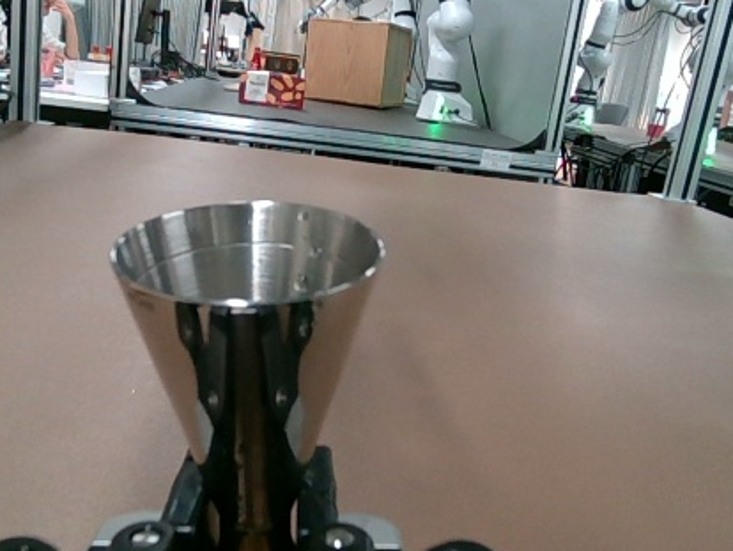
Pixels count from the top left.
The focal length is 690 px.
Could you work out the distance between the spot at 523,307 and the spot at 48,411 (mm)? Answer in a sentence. A straight line from the spot at 523,307 to the spot at 48,411 would be 365 millimetres long.
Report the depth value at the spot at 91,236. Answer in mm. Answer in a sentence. The distance between the lens and the spot at 91,236 is 562 millimetres.
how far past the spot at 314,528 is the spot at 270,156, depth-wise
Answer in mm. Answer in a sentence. The front-to-back separation from the spot at 314,528 back to the spot at 270,156 is 1038 millimetres.
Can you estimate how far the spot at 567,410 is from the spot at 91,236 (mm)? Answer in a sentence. The distance from the spot at 91,236 to the spot at 567,410 is 397 millimetres.
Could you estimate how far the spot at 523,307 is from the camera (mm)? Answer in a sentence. Looking through the camera, the spot at 523,307 is about 550 millimetres away.
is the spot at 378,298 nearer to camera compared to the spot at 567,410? No
